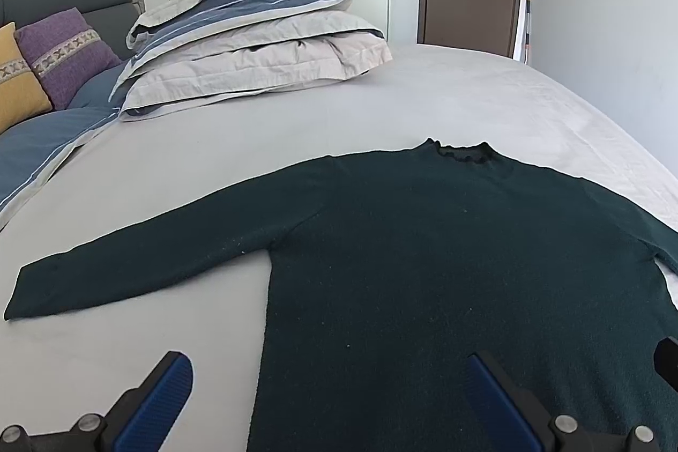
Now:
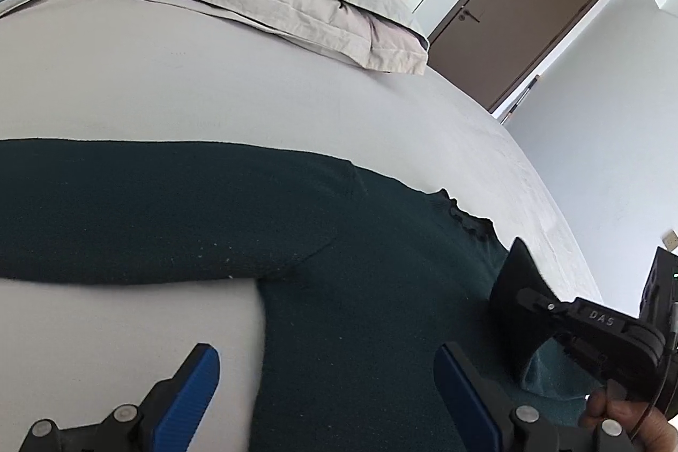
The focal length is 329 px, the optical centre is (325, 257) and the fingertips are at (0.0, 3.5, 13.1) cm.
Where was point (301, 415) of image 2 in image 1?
[297, 320]
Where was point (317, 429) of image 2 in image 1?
[314, 328]
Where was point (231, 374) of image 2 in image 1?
[249, 310]
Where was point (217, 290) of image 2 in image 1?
[241, 262]
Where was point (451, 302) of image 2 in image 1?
[447, 219]
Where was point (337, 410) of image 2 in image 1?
[327, 312]
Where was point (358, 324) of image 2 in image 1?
[343, 255]
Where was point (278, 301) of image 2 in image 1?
[279, 257]
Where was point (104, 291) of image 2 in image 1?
[175, 287]
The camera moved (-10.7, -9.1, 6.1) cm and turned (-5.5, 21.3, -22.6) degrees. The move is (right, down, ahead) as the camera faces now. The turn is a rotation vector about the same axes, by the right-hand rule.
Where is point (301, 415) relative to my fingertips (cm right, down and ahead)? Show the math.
Match in image 1: (297, 320)
Lens distortion: too large to triangulate
Estimated depth ~ 16.5 cm
Right of the camera ~ -1.3 cm
Down from the camera ~ 8.6 cm
From the fingertips = (right, down, depth) - fingertips = (-1.3, 8.6, 16.5) - (0.0, 3.5, 13.1) = (-1.3, 5.1, 3.4) cm
Between the fingers? no
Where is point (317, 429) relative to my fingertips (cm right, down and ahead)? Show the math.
Match in image 1: (314, 328)
Lens distortion: too large to triangulate
Estimated depth ~ 16.4 cm
Right of the camera ~ -0.5 cm
Down from the camera ~ 9.5 cm
From the fingertips = (right, down, depth) - fingertips = (-0.5, 9.5, 16.4) - (0.0, 3.5, 13.1) = (-0.5, 6.0, 3.3) cm
Between the fingers? no
